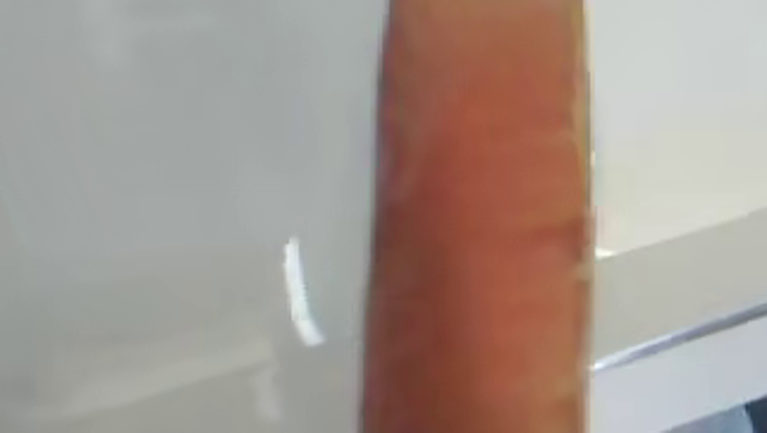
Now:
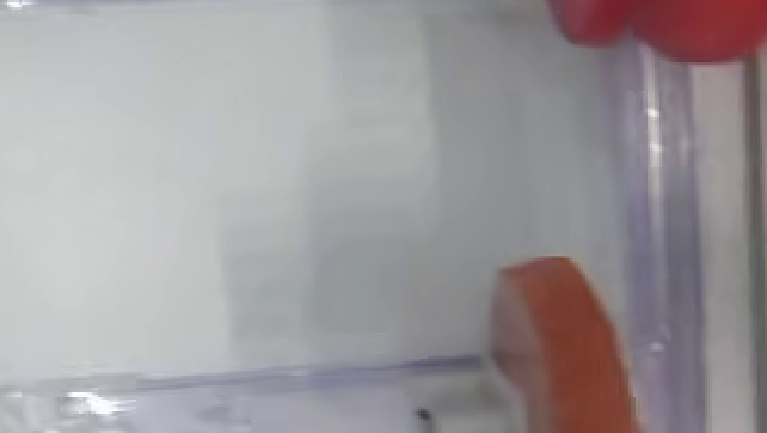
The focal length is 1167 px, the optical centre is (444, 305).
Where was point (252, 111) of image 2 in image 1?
out of view
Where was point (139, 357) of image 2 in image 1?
out of view
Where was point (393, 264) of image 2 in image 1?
out of view
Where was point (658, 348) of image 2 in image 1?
out of view
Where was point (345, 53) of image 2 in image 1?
out of view
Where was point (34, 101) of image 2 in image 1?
out of view
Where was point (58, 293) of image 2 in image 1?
out of view
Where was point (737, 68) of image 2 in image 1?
out of view
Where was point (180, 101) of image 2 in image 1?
out of view
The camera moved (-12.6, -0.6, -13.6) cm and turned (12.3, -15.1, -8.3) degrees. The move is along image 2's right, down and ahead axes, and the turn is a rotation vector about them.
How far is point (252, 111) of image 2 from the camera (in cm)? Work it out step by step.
Same point in image 1: out of view, so can't triangulate
Depth ≈ 29.7 cm
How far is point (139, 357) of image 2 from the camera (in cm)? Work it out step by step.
Same point in image 1: out of view, so can't triangulate
Depth ≈ 30.3 cm
